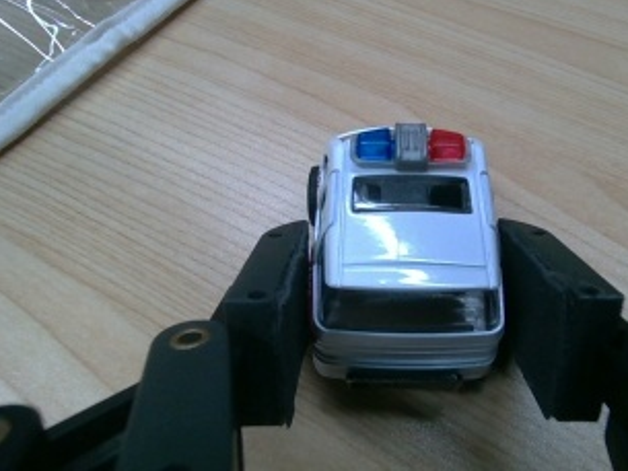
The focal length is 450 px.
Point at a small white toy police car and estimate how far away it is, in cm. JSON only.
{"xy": [406, 291], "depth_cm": 7.5}
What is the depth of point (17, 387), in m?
0.099
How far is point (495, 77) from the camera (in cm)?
15.2
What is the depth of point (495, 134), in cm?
13.8
